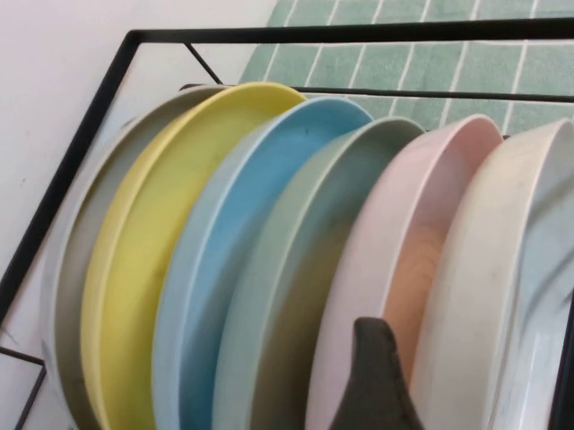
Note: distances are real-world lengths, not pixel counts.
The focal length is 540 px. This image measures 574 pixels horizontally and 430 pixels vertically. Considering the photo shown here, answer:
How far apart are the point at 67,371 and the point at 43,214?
0.592ft

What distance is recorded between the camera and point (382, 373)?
0.09 m

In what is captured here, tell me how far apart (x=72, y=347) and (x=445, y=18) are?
16.18 inches

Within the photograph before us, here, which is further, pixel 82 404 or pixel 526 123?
pixel 526 123

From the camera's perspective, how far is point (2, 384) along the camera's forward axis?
1.148 ft

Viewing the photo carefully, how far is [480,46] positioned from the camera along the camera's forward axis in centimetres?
44.3

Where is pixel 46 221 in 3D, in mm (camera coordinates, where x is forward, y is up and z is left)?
(359, -1, 158)

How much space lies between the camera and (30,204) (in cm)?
36.3

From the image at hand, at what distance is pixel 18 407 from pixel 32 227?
0.12 meters

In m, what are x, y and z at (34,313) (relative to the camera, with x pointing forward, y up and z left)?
(0.364, -0.062, 0.168)

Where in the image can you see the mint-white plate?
(484, 287)

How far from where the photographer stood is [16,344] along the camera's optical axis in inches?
13.97

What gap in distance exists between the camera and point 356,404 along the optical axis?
0.262 ft

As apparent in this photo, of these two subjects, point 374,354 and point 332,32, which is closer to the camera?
point 374,354

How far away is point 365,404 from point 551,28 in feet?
0.82

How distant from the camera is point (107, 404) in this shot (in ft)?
0.64

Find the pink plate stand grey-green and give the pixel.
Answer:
(296, 268)

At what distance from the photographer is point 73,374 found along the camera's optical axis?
207 millimetres

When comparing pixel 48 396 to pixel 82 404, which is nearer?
pixel 82 404
